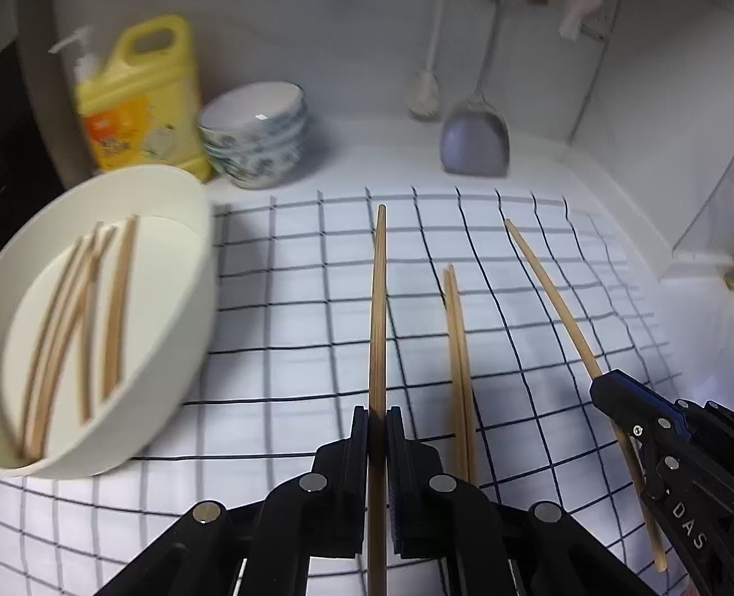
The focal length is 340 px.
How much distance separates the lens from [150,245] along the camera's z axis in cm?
26.8

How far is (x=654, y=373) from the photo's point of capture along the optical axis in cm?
23.9

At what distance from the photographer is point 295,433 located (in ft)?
0.658

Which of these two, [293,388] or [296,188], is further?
[296,188]

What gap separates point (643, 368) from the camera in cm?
24.1

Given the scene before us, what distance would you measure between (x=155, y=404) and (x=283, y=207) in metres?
0.220

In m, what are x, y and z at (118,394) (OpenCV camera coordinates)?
(-0.121, 0.043, 0.128)

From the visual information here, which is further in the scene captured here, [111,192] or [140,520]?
[111,192]

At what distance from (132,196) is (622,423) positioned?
1.377 ft

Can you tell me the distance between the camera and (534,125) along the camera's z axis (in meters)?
0.441

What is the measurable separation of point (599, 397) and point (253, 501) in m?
0.203

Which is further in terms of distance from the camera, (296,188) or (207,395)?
(296,188)

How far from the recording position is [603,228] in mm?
353

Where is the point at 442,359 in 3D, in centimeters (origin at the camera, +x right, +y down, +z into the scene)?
(5.5, 4.4, 24.1)

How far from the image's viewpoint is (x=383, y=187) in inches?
13.23

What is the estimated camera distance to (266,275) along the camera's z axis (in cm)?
28.0

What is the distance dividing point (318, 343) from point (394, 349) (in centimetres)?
5.5

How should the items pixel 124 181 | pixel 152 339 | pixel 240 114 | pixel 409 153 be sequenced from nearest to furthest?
pixel 152 339, pixel 124 181, pixel 240 114, pixel 409 153

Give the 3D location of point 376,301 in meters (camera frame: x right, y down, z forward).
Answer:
(0.005, 0.002, 0.173)

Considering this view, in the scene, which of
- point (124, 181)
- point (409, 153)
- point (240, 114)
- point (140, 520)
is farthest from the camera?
point (409, 153)

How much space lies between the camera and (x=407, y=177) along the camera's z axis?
39.5 cm

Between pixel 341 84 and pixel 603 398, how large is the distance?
1.398 feet

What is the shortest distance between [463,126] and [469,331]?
0.246 metres
